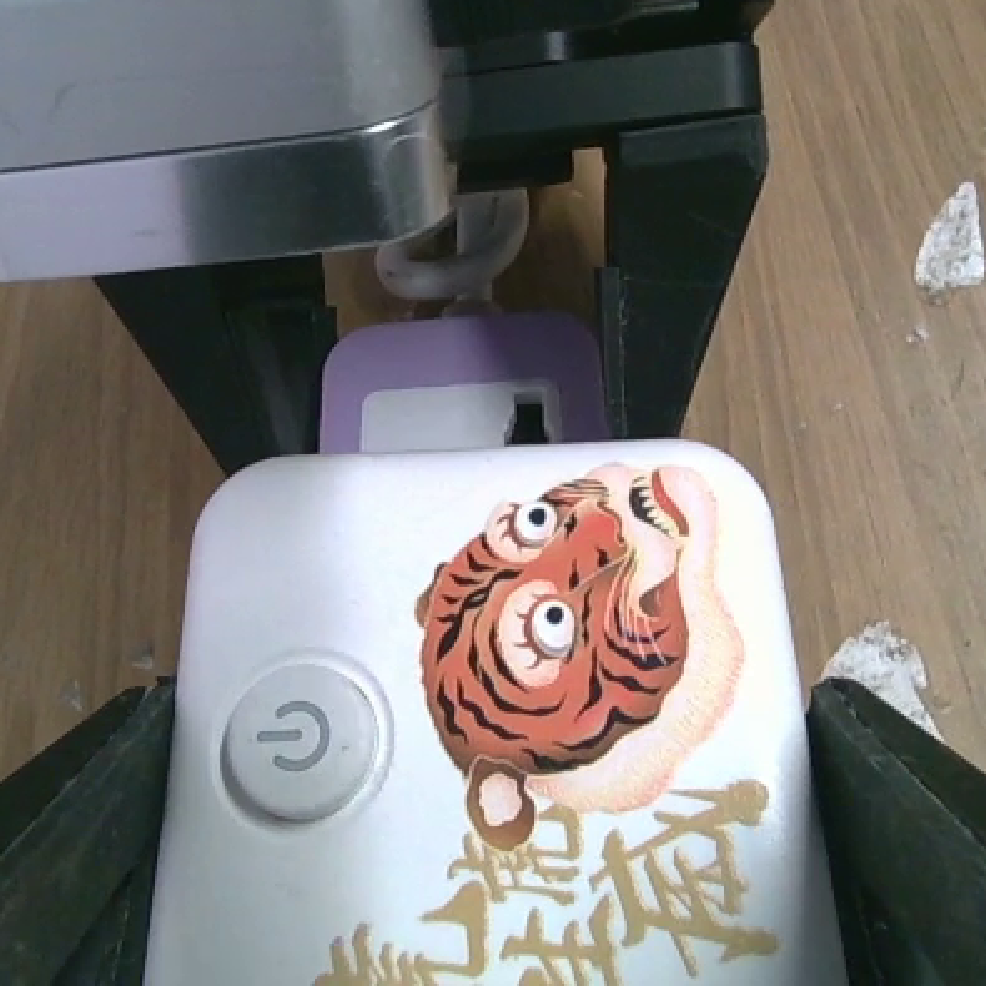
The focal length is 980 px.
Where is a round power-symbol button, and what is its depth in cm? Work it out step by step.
Position in the image: (303, 730)
Endpoints: (244, 800), (359, 685)
Span in pixels = sqrt((359 - 244)**2 + (800 - 685)**2) = 163 px
Physical span ~ 1.3 cm
Distance from the camera = focal length * physical span / span in pixels = 980 * 1.3 / 163 = 7.8 cm
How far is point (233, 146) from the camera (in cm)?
7.5
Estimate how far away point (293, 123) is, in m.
0.074
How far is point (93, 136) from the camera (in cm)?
7.5
